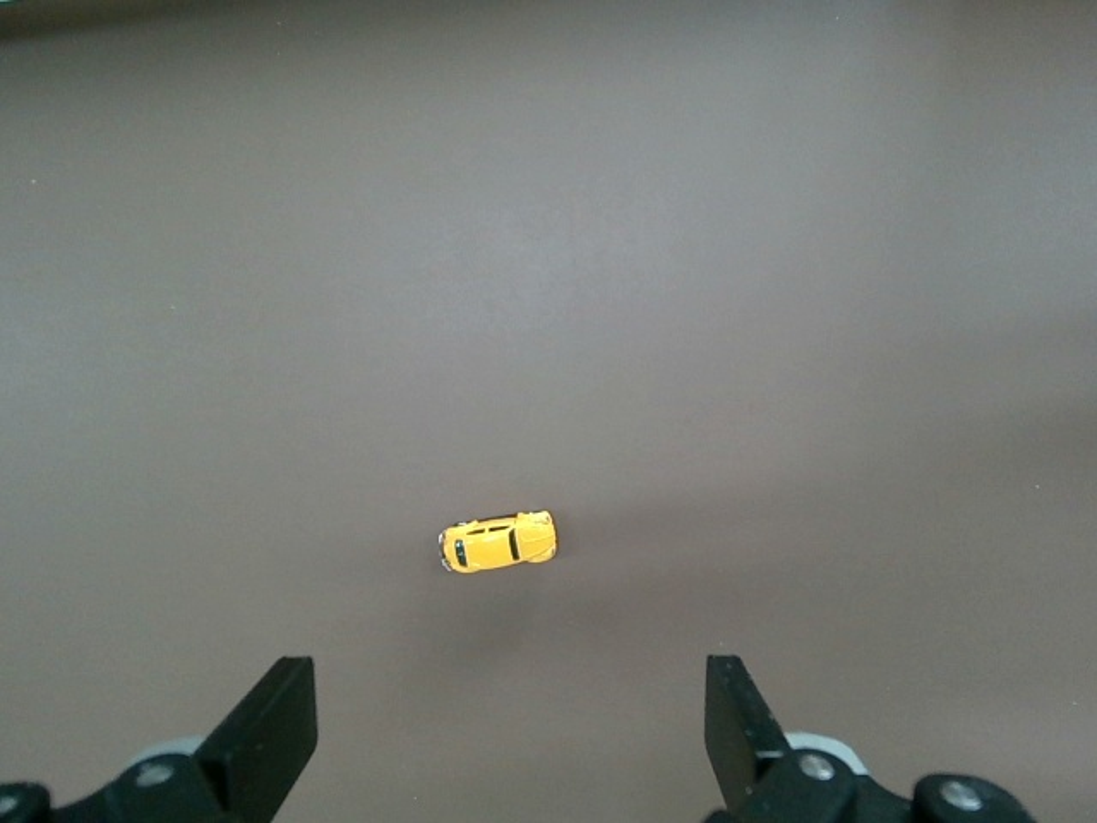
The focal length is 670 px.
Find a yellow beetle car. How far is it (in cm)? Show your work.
Position in the image: (516, 539)
Edges: (439, 550), (556, 533)
Size in pixels = √((556 - 439)² + (550 - 533)²) = 118 px
Actual size ≈ 11.1 cm
Distance from the camera = focal length · actual size / size in pixels = 670 · 11.1 / 118 = 63.0 cm
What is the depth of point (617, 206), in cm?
61.6
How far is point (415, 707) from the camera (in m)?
0.657
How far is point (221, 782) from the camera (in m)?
0.119
